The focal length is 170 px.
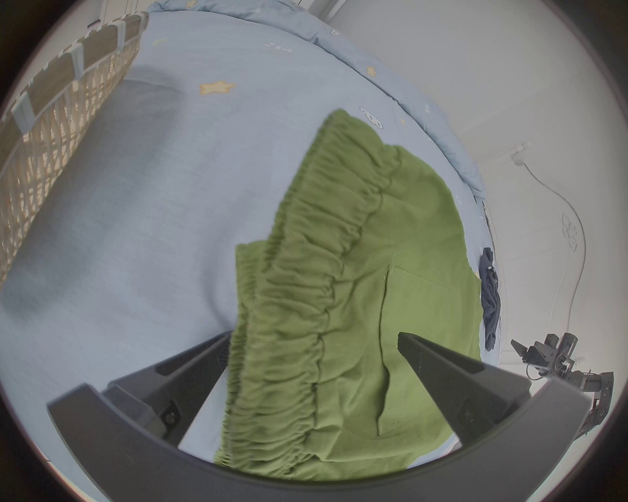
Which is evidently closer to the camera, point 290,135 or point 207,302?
point 207,302

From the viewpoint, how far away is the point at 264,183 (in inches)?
4.04

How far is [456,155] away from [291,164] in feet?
2.555

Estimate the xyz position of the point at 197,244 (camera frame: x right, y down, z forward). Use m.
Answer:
(-0.060, -0.004, 0.076)

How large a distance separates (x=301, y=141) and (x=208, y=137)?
0.242 ft

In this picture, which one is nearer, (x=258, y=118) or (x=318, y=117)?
(x=258, y=118)

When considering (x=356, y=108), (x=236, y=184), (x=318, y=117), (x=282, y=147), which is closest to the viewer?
(x=236, y=184)

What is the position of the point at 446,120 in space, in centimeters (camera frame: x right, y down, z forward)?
(59.6, -59.2, 51.8)

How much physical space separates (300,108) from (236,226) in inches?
5.71

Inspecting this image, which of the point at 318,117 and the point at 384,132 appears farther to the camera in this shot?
the point at 384,132

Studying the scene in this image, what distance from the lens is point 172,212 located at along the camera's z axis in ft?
0.237

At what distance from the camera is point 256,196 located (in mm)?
98

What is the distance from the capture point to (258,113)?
11.4cm

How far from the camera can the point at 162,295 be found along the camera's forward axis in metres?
0.062

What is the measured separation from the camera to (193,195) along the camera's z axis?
0.079 meters

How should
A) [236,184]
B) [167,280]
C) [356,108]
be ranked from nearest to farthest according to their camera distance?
[167,280]
[236,184]
[356,108]

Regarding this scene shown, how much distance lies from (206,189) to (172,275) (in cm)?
5.0

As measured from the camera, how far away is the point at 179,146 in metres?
0.079

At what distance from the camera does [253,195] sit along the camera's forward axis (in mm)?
97

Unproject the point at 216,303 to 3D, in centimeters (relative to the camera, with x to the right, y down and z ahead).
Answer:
(-4.9, 2.6, 7.5)

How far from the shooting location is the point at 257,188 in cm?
9.9

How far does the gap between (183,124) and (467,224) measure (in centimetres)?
62.2

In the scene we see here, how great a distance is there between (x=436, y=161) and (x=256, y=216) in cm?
52.4
